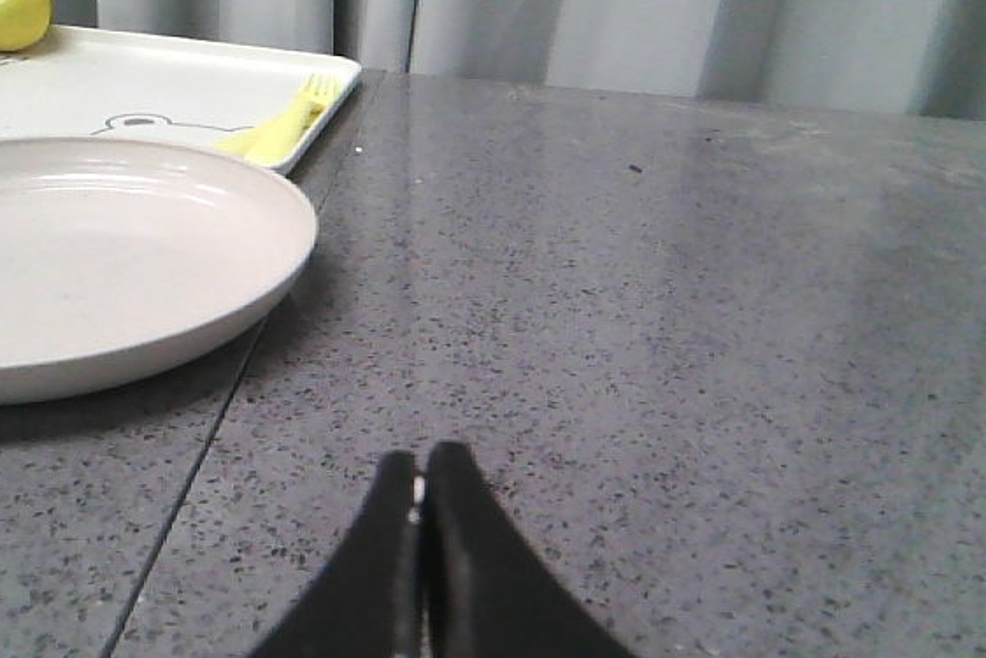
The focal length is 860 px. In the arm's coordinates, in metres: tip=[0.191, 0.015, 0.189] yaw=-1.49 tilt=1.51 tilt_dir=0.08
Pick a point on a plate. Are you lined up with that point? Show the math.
Plate: pixel (57, 264)
Spot straight below the gripper: below the image
Error right in the image ≈ -0.146 m
Error up in the image ≈ 0.217 m
Image right, in the arm's axes = (cos(yaw), sin(yaw)) = (cos(-1.49), sin(-1.49)) = (0.081, -0.997)
Image up, in the arm's axes = (-sin(yaw), cos(yaw)) = (0.997, 0.081)
Move = error right × image right + error up × image up = -0.146 × (0.081, -0.997) + 0.217 × (0.997, 0.081) = (0.205, 0.163) m
Target = tip + move = (0.191, 0.015) + (0.205, 0.163) = (0.396, 0.178) m
Length of the move = √(0.205² + 0.163²) = 0.262 m
Lined up (within 0.02 m)? 0.262 ≥ 0.02, so no
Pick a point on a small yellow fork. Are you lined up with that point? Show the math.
Small yellow fork: pixel (288, 127)
Spot straight below the gripper: below the image
Error right in the image ≈ -0.080 m
Error up in the image ≈ 0.389 m
Image right, in the arm's axes = (cos(yaw), sin(yaw)) = (cos(-1.49), sin(-1.49)) = (0.081, -0.997)
Image up, in the arm's axes = (-sin(yaw), cos(yaw)) = (0.997, 0.081)
Move = error right × image right + error up × image up = -0.080 × (0.081, -0.997) + 0.389 × (0.997, 0.081) = (0.381, 0.111) m
Target = tip + move = (0.191, 0.015) + (0.381, 0.111) = (0.572, 0.126) m
Length of the move = √(0.381² + 0.111²) = 0.397 m
Lined up (within 0.02 m)? 0.397 ≥ 0.02, so no
